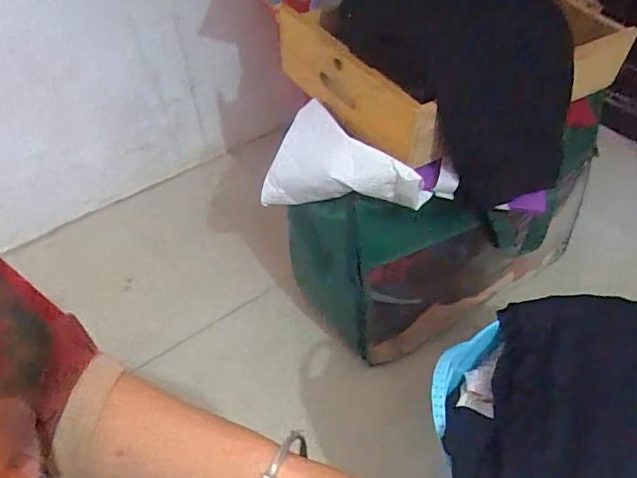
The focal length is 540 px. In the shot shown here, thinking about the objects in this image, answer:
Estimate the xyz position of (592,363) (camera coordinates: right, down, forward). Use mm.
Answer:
(346, 157, 684)

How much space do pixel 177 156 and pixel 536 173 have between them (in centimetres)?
87.3

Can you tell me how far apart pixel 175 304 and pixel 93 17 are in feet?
2.069

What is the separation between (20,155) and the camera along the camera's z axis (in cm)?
120.0

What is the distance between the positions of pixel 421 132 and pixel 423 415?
21.91 inches

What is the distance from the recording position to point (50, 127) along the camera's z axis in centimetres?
120.1

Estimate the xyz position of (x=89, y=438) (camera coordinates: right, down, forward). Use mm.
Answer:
(-131, 114, 309)

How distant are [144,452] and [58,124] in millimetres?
1089

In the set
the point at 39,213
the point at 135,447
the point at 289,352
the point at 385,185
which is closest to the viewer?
the point at 135,447

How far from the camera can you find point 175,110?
50.04 inches

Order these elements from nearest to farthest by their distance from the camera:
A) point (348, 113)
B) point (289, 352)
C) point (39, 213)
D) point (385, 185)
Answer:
1. point (385, 185)
2. point (348, 113)
3. point (289, 352)
4. point (39, 213)

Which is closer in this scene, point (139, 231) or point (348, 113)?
point (348, 113)

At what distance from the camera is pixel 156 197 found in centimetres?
133.3

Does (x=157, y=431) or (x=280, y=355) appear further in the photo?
(x=280, y=355)

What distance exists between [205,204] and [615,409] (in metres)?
0.961

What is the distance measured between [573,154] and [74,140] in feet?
3.490

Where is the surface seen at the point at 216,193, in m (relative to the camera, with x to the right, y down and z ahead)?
(-0.249, -0.111, 1.320)

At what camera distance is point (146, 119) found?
1270 mm

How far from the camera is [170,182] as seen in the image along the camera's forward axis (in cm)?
133.2

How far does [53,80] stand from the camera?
3.817 feet

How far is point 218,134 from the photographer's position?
1.358 m

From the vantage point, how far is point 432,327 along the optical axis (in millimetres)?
1055

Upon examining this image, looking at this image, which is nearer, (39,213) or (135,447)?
(135,447)
